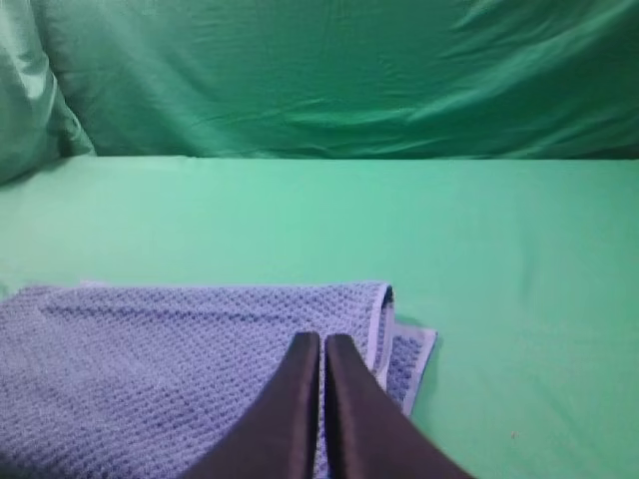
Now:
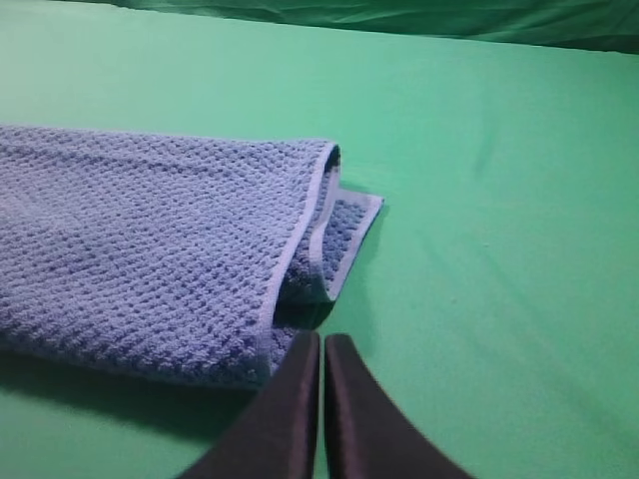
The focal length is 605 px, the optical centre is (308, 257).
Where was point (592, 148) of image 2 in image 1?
[629, 266]
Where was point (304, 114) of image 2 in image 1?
[355, 250]
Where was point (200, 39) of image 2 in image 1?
[256, 184]
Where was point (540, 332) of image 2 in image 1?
[597, 463]
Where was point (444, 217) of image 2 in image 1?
[495, 347]
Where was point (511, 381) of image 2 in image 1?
out of view
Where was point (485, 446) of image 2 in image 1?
out of view
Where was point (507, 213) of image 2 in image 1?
[554, 339]
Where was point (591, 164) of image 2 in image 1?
[629, 282]
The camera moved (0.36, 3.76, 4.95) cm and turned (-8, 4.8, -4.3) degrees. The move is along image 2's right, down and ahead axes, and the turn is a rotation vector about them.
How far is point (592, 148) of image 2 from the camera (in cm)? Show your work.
Same point in image 1: (629, 266)
Lens distortion: small
Without the rotation = (629, 266) rotated by (8, -4.8, 4.3) degrees = (570, 204)
Shift in y = 204 - 148 = 56 px
Pixels from centre = 204 - 257 = -53 px
Depth = (focal length * move down - pixels from centre * move ahead) / shift = (605 * 3.76 - (-53) * 4.95) / 56 = (2274.8 - (-262.35)) / 56 = 2537.15 / 56 = 45.3 cm
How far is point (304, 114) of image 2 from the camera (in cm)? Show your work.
Same point in image 1: (355, 250)
Lens distortion: small
Without the rotation = (355, 250) rotated by (8, -4.8, 4.3) degrees = (308, 167)
Shift in y = 167 - 114 = 53 px
Pixels from centre = 167 - 257 = -90 px
Depth = (focal length * move down - pixels from centre * move ahead) / shift = (605 * 3.76 - (-90) * 4.95) / 53 = (2274.8 - (-445.5)) / 53 = 2720.3 / 53 = 51.3 cm
